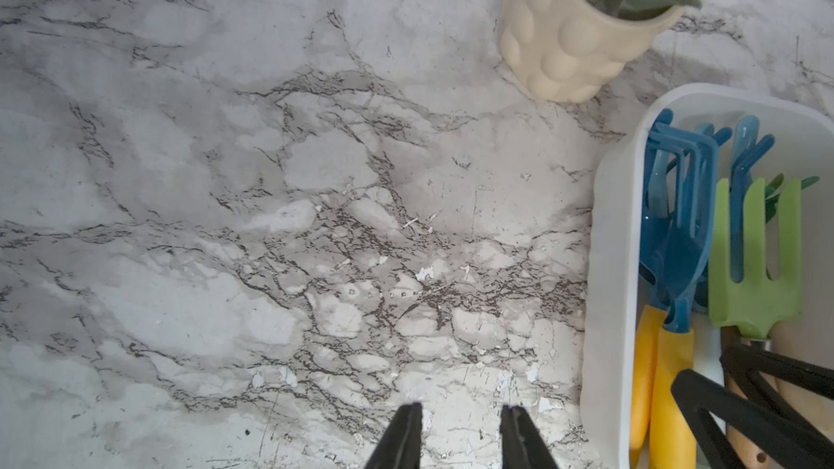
1. Alignment to the cream plant pot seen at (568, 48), two components please: lateral and vertical.
(A) right 6.2 cm, then up 9.7 cm (B) left 6.2 cm, then up 9.7 cm (C) right 6.2 cm, then down 9.7 cm (D) left 6.2 cm, then down 9.7 cm
(A)
2. By how much should the gripper move forward to bring its tips level with the cream plant pot?
(A) 7.9 cm (B) 27.5 cm (C) 14.8 cm
(C)
